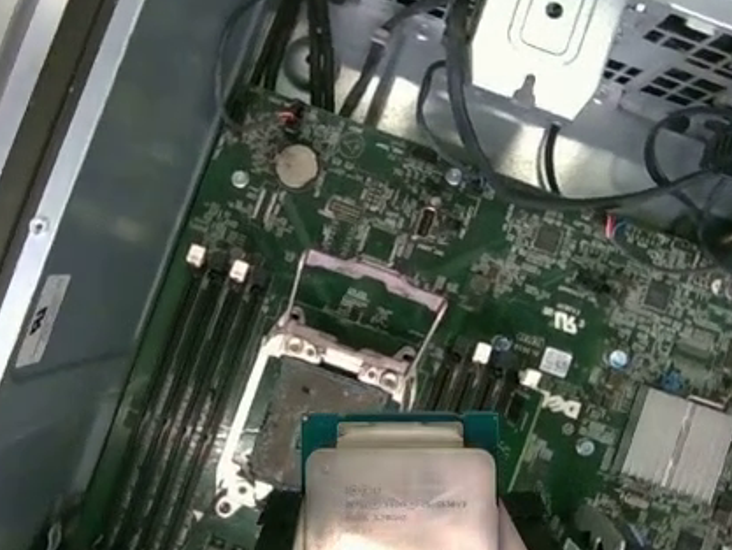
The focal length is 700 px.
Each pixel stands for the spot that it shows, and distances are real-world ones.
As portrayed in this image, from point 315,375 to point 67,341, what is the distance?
0.378 ft

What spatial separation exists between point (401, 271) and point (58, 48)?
0.613 ft

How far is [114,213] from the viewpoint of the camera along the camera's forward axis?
0.786 ft

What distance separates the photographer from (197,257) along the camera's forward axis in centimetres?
30.8

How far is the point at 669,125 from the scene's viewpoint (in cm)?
34.5

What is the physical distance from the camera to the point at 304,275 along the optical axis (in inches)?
12.85

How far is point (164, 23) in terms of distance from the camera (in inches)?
8.14

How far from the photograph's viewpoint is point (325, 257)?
1.060 feet

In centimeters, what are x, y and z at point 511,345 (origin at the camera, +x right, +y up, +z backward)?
(6.7, -3.2, -32.4)

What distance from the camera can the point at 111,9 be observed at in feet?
0.586

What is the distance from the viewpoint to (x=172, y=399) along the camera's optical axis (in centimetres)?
32.4

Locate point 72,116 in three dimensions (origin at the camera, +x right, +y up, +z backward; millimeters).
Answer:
(-76, 41, -178)

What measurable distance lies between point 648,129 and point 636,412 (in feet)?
0.454

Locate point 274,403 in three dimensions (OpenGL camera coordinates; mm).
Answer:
(-42, -59, -322)

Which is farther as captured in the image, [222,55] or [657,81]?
[657,81]

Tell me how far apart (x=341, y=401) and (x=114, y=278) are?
117mm

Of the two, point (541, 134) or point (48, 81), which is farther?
point (541, 134)

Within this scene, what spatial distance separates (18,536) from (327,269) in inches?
6.56

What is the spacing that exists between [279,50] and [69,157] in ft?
0.604

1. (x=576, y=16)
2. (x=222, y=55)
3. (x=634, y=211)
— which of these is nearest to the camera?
(x=576, y=16)

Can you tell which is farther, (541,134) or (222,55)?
(541,134)

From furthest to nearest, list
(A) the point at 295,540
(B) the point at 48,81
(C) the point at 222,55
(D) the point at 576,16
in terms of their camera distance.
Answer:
(C) the point at 222,55 → (D) the point at 576,16 → (B) the point at 48,81 → (A) the point at 295,540

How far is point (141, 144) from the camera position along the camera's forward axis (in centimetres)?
23.6
